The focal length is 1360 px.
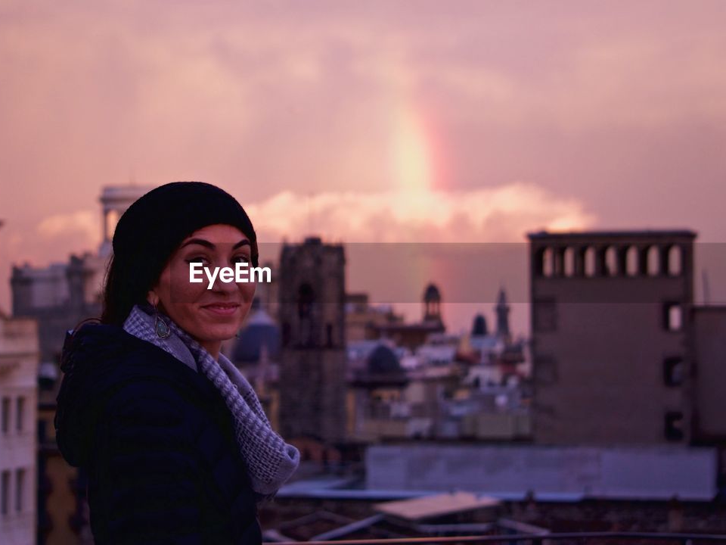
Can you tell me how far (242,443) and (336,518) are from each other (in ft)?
113

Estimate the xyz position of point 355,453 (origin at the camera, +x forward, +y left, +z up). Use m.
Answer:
(54.02, 0.29, -7.21)

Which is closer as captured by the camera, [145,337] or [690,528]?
[145,337]

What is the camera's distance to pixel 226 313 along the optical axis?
290 cm

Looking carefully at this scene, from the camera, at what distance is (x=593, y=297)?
4388cm

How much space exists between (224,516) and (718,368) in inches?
1645

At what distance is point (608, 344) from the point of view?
43898 millimetres

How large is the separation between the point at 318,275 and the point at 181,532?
69.0 metres

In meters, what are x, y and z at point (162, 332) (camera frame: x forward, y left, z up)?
(2.82, 0.42, -0.13)

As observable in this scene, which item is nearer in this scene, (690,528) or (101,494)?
(101,494)

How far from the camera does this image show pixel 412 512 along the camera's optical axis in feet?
105

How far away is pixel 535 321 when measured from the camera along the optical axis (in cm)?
4394

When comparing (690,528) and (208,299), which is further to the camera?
(690,528)

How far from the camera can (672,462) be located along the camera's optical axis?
39526 mm

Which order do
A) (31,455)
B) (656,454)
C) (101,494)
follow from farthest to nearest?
(656,454) → (31,455) → (101,494)

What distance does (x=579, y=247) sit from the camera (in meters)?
43.8

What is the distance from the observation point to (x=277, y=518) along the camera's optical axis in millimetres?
38314

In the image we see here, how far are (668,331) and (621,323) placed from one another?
4.84 feet

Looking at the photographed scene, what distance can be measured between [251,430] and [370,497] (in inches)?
1469

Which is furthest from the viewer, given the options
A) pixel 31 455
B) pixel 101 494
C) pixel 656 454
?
pixel 656 454

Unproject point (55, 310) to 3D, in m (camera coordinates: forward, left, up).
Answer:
(64.34, 14.69, -1.83)

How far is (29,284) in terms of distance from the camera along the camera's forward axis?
6448cm

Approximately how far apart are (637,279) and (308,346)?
30.8 m
